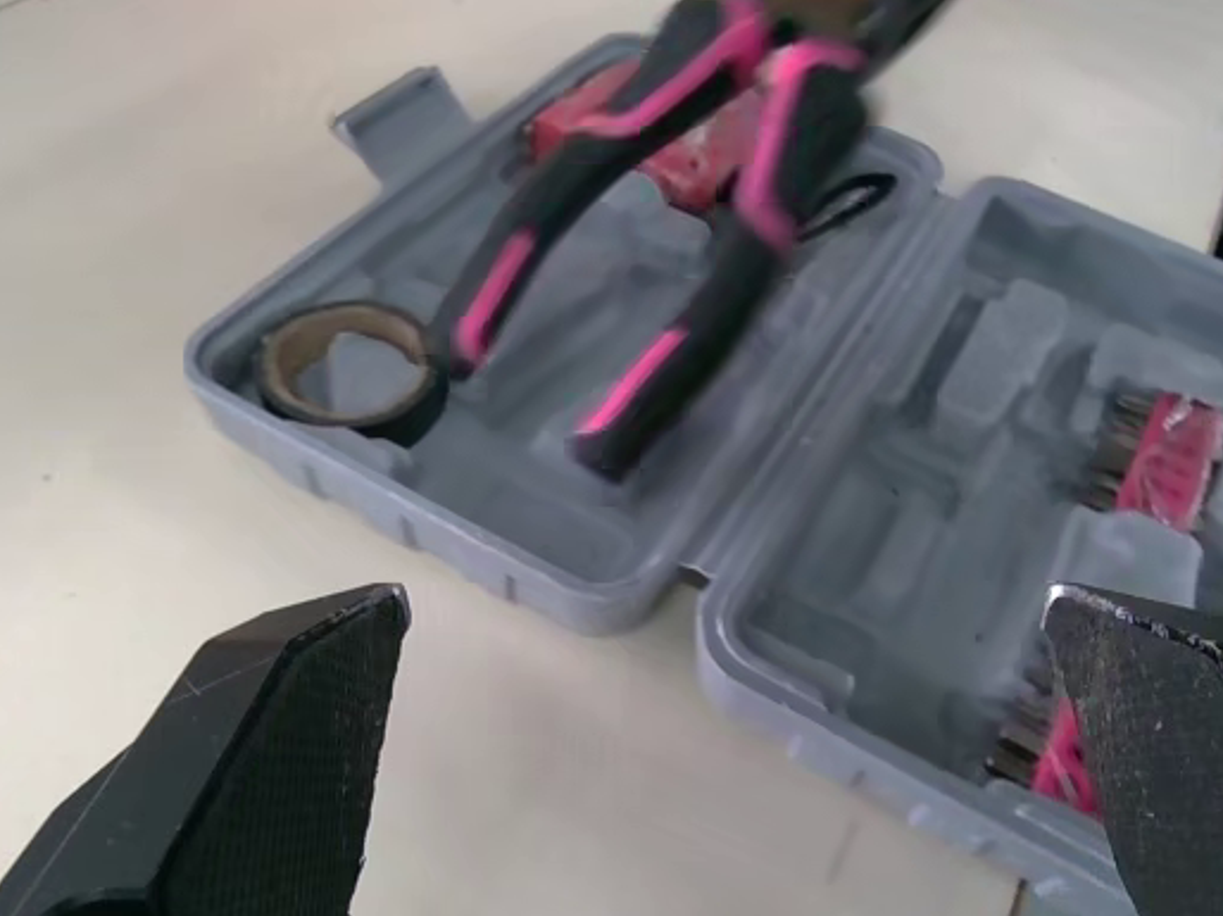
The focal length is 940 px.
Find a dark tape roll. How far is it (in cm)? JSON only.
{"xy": [298, 343], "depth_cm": 22.0}
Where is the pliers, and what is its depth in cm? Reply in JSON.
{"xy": [712, 46], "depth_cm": 19.0}
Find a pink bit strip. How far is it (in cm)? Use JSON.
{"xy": [653, 360], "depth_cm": 18.0}
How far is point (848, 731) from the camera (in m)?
0.166
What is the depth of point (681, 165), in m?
0.267
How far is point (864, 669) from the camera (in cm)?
19.1
